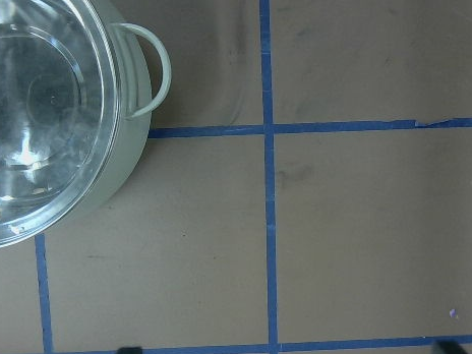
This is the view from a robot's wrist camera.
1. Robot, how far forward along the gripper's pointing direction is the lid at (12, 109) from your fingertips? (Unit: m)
0.226 m
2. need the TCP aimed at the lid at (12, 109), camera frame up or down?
up
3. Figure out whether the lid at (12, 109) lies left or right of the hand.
left
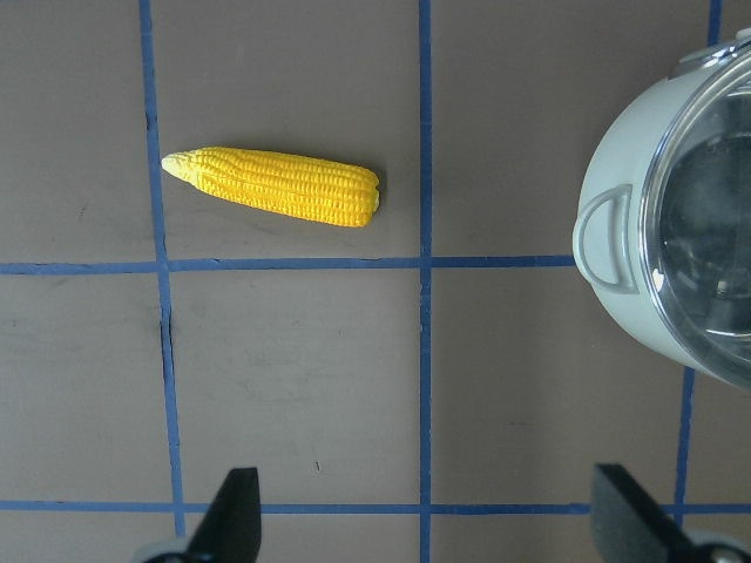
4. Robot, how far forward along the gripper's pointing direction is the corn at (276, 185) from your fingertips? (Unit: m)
0.287 m
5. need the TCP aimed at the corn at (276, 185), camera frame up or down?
up
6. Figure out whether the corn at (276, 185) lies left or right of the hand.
left
